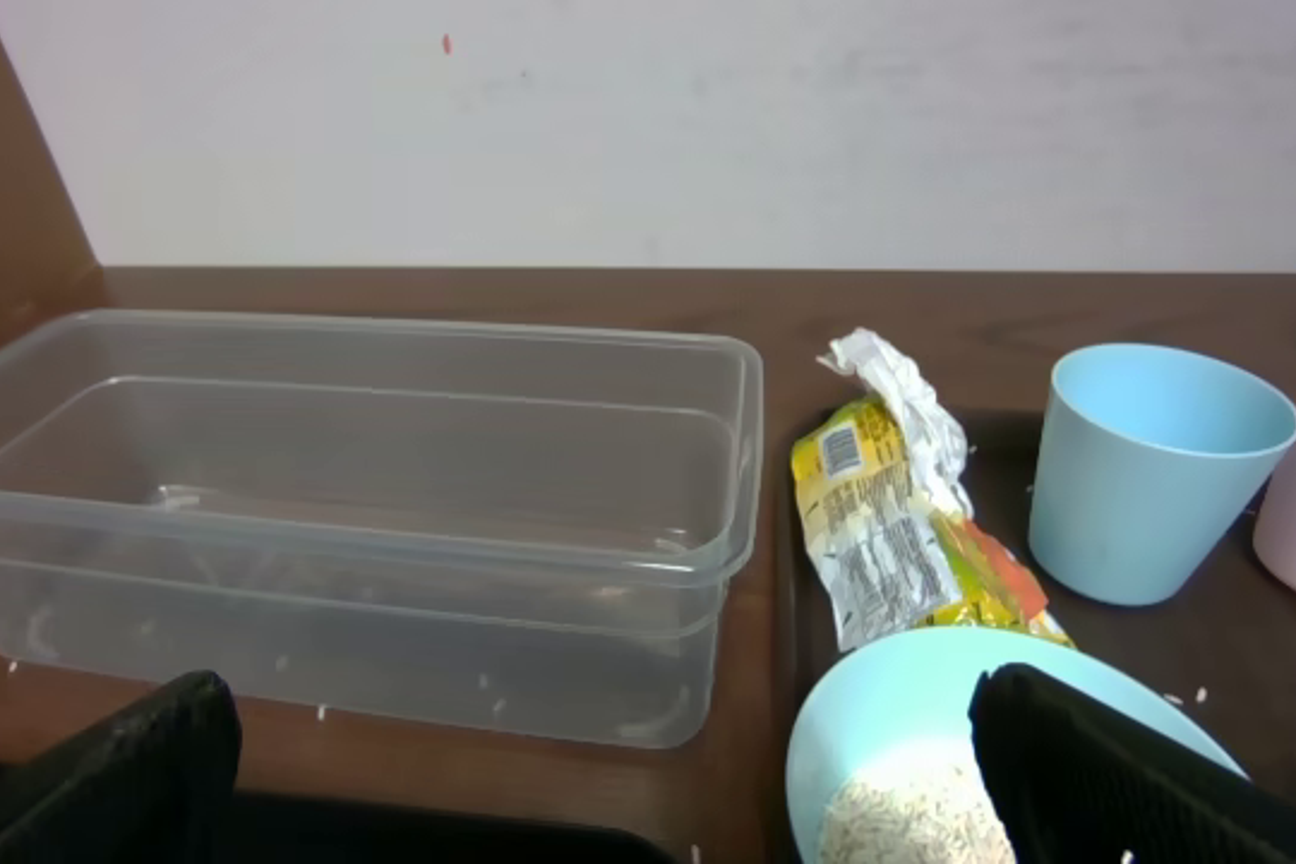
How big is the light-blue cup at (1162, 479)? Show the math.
True size ≈ 9.9 cm
Edges: (1142, 603), (1184, 352)
Apparent size = √((1184 - 1142)² + (603 - 352)²) = 254 px
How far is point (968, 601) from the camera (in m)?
0.267
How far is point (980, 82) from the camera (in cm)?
51.4
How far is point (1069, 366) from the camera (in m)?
0.302
